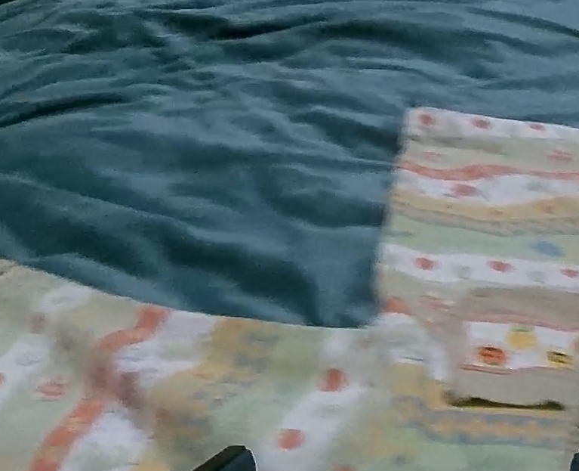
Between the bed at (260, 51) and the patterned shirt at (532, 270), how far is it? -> 32.4 centimeters
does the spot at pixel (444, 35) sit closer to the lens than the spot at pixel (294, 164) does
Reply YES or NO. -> NO
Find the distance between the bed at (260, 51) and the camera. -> 47.3 centimeters
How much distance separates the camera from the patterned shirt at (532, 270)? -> 23.9 centimeters
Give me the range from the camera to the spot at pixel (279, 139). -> 35.9 centimeters
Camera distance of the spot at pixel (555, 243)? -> 25.3 centimeters
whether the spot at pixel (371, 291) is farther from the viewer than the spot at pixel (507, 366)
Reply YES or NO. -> YES
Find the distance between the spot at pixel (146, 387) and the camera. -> 19.2 centimeters
